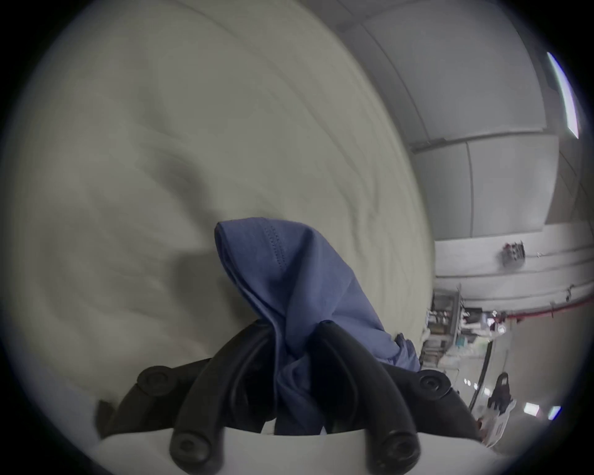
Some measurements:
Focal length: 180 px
In this image, is the spot at (x=439, y=245) over 1 m away from the camera?
a. Yes b. No
a
Range to the spot at (x=442, y=177)?
a. 2.99 m b. 1.82 m c. 4.91 m d. 1.11 m
d
Quick one: depth of the spot at (x=448, y=269)?
a. 1.87 m b. 1.28 m
a
Report the depth value at the spot at (x=401, y=117).
a. 0.12 m b. 0.24 m c. 0.48 m d. 0.94 m
d
what's the real distance the spot at (x=442, y=177) to the spot at (x=441, y=276)
a. 4.48 m b. 1.56 m c. 2.65 m
b
